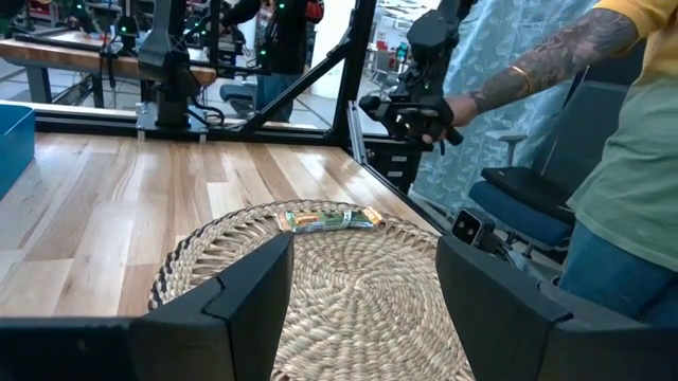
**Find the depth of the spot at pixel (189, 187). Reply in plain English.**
51.7 cm or so.

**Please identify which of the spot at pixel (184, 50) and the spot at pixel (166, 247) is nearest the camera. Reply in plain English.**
That's the spot at pixel (166, 247).

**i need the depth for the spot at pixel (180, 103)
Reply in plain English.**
Close to 66.3 cm.

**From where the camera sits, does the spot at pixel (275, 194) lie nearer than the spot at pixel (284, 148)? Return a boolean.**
true

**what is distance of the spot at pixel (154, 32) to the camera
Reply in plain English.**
I'd estimate 60.2 cm.

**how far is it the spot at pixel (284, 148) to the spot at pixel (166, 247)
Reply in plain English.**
43.1 cm

